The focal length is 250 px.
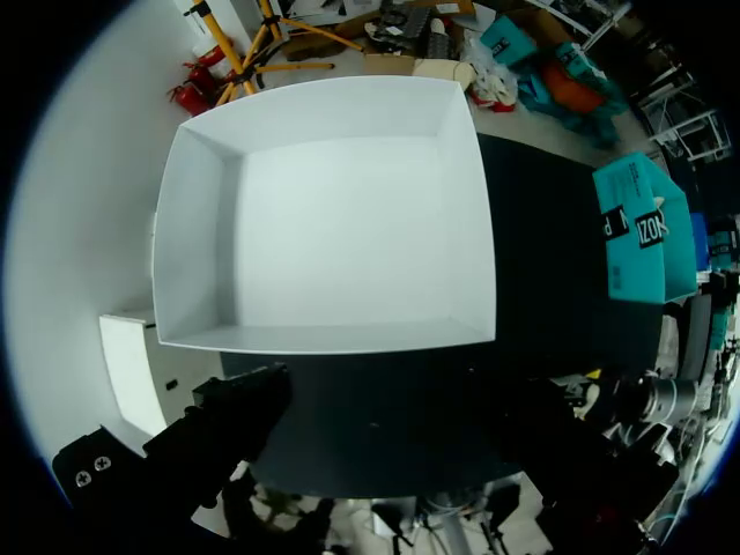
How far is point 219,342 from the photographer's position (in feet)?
0.75

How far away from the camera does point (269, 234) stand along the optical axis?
341 mm

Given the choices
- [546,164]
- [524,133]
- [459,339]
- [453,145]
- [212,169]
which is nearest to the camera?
[459,339]

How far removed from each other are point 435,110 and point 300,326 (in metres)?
0.36

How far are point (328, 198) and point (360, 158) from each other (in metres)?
0.08

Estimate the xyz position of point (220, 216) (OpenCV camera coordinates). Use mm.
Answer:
(-264, -114, 340)

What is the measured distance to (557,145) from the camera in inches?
43.40

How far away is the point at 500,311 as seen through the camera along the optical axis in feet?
1.14

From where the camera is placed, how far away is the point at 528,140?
1109 mm

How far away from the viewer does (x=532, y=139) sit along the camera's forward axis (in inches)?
43.57

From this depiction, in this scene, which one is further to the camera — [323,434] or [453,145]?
[323,434]

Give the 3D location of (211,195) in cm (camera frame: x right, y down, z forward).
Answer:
(-27.0, -14.4, 31.2)

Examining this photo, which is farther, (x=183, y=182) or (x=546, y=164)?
(x=546, y=164)

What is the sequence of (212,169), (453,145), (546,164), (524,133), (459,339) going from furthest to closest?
1. (524,133)
2. (546,164)
3. (212,169)
4. (453,145)
5. (459,339)

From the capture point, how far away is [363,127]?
31.2cm

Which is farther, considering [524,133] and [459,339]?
[524,133]

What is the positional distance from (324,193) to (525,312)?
1.217 feet

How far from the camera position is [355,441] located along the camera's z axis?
348mm

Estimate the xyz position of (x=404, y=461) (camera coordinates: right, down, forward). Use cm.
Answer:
(4.8, 31.5, 34.9)

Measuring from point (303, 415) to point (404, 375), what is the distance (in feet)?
0.59

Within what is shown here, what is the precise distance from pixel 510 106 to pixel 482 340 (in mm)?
1581

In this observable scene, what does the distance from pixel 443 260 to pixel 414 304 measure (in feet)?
0.25

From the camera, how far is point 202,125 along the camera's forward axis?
0.726 feet
